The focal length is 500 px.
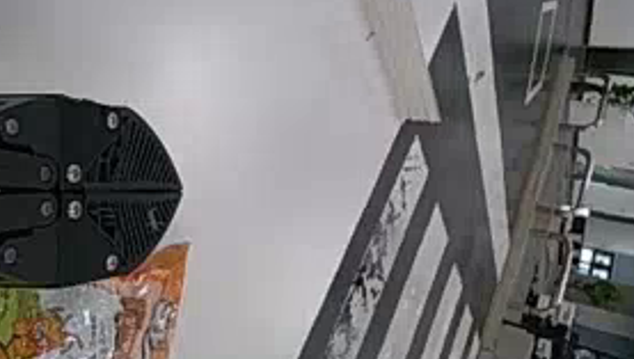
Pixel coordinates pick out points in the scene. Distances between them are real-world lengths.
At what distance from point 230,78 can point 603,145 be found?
41.529ft

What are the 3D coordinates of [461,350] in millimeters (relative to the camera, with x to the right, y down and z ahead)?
(1455, 1735, 4947)

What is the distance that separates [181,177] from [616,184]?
13940 millimetres

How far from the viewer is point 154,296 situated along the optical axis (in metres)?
0.291

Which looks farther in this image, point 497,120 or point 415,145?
point 497,120

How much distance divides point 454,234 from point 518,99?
2008 millimetres

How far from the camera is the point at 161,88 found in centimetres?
28.3

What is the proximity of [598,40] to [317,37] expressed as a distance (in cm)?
1064.4

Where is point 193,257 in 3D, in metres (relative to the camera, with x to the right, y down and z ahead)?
(-0.081, 0.051, 0.328)

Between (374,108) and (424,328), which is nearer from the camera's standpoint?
(374,108)

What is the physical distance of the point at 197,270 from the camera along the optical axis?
33.5cm

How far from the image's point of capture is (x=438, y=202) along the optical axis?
11.015ft

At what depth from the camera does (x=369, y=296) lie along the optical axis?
260.0 cm

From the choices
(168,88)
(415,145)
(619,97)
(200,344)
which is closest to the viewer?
(168,88)

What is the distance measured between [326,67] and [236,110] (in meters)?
0.117

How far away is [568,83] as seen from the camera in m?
7.528

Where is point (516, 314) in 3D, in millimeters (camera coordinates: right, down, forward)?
(2551, 1732, 6269)

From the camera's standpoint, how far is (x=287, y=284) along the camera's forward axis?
0.432m

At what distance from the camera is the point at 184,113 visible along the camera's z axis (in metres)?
0.301

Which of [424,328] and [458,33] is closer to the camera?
[458,33]

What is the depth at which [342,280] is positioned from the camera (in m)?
2.274

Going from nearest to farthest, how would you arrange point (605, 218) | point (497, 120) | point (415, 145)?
point (415, 145) → point (497, 120) → point (605, 218)

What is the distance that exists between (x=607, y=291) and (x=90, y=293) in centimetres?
1500.4
